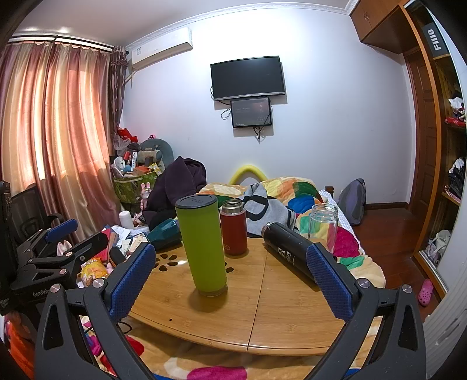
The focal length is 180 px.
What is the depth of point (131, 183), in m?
1.741
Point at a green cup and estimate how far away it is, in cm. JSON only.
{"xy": [201, 244], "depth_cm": 25.5}
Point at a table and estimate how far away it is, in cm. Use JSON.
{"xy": [292, 315], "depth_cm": 22.9}
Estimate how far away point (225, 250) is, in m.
0.425
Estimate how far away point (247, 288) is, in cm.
30.5
